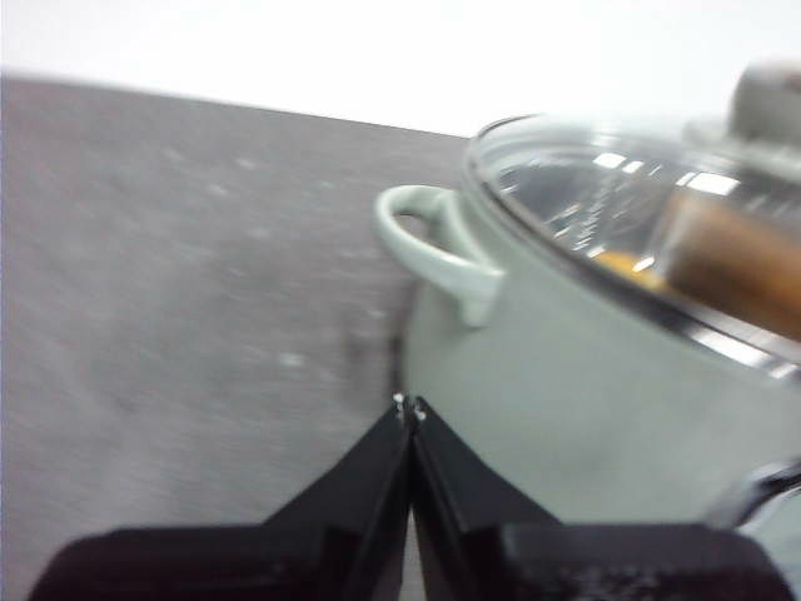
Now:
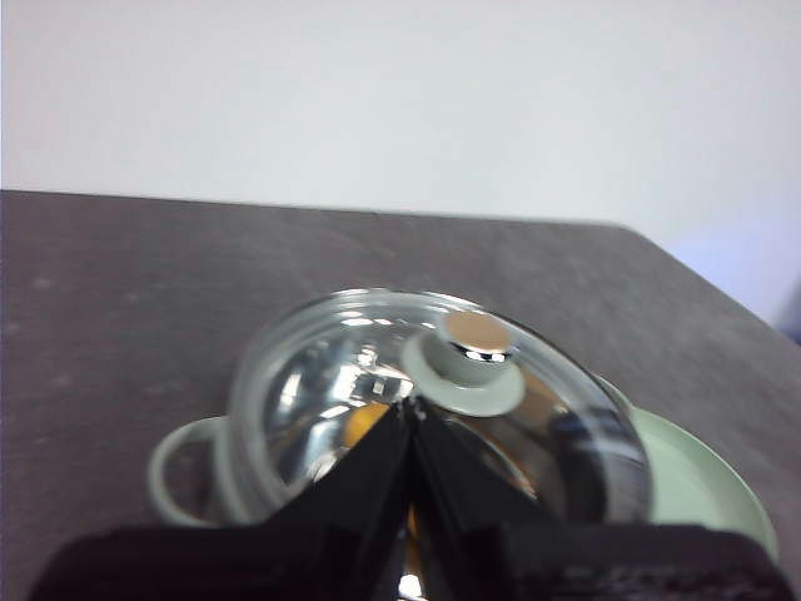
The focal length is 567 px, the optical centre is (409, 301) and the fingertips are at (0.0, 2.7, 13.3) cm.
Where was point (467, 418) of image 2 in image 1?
[785, 191]
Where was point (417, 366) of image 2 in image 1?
[711, 135]
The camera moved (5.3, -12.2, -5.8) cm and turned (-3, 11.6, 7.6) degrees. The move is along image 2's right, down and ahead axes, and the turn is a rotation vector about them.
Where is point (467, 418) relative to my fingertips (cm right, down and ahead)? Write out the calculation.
Match in image 1: (785, 191)
Lens distortion: small
Without the rotation = (785, 191) rotated by (3, -11.6, -7.6) degrees = (624, 135)
Disparity in y = 135 - 418 = -283 px
Pixels from centre = 135 - 301 = -166 px
Depth = (focal length × move down - pixels from centre × move ahead) / disparity = (567 × (-12.2) - (-166) × (-5.8)) / (-283) = (-6917.4 - 962.8) / (-283) = -7880.2 / (-283) = 27.8 cm
Right of the camera = (x - centre x) × depth / focal length = (467 - 409) × 27.8 / 567 = 2.8 cm
Down from the camera = (y - centre y) × depth / focal length = (418 - 301) × 27.8 / 567 = 5.7 cm
From the fingertips = (right, down, depth) - fingertips = (2.8, 5.7, 27.8) - (0.0, 2.7, 13.3) = (2.8, 3.0, 14.5) cm
Is that point where the fingertips would close? no
